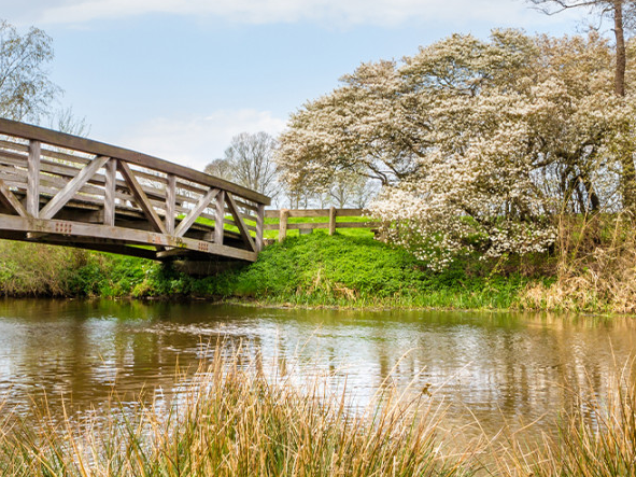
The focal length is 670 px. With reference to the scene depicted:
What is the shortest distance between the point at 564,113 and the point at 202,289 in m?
11.2

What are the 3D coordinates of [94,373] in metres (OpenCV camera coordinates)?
(-2.47, 1.49, 7.19)

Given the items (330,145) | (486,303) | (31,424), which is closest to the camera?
(31,424)

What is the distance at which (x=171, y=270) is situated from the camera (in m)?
20.6

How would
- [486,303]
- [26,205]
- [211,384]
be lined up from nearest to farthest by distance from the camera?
[211,384], [26,205], [486,303]

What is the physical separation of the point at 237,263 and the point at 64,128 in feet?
30.6

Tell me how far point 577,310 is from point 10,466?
50.3ft

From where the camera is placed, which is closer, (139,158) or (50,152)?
(50,152)

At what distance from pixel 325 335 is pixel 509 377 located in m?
3.99

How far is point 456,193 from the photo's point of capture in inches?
745

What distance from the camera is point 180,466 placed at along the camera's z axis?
237cm

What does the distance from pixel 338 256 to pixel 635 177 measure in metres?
7.98

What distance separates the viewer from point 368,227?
2325 cm

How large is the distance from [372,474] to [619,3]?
62.8 feet

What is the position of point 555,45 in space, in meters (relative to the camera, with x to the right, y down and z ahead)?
(10.67, -8.69, 31.67)

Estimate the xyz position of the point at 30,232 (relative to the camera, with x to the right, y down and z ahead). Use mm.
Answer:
(-4800, -110, 10848)

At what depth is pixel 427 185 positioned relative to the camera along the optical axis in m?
20.0

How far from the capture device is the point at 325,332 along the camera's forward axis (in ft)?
37.7

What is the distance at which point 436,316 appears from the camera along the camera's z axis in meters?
15.2

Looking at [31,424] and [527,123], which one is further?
[527,123]

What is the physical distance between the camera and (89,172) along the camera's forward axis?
1200 centimetres

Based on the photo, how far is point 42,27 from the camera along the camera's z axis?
74.3 feet

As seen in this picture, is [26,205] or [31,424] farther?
[26,205]
